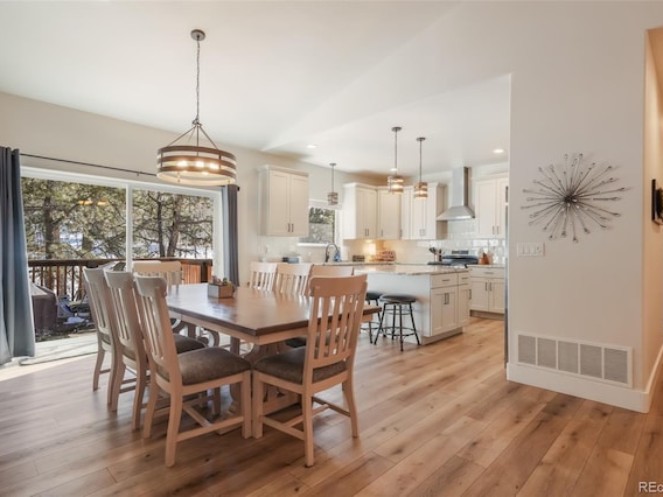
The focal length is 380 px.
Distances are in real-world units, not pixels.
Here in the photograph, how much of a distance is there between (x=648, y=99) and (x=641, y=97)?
24 cm

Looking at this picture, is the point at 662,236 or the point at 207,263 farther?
the point at 207,263

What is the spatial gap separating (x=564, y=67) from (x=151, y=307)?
3.44m

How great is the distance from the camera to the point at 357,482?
1.87m

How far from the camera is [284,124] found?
516 cm

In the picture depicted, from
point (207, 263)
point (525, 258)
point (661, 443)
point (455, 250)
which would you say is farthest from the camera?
point (455, 250)

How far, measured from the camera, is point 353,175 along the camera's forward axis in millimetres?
7686

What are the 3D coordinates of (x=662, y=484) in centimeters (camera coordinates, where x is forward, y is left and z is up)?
(183, -161, -115)

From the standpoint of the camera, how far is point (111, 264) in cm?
464

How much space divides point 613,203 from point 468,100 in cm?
174

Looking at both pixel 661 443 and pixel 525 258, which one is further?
pixel 525 258

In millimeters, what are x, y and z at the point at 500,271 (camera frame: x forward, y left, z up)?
(6067, -2695, -362)

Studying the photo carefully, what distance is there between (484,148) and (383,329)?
123 inches

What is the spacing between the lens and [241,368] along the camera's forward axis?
2.27 meters

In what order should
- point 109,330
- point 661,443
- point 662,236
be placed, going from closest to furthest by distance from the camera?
point 661,443
point 109,330
point 662,236

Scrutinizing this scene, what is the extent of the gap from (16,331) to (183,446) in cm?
281

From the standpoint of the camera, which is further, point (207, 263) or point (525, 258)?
point (207, 263)

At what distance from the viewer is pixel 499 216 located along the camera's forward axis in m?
6.44

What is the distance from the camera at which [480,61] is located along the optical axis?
3.44 metres

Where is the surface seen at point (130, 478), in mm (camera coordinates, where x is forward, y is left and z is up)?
(1918, 989, -1135)

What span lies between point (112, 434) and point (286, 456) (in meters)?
1.12

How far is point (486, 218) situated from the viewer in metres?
6.62

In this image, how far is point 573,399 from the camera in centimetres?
288
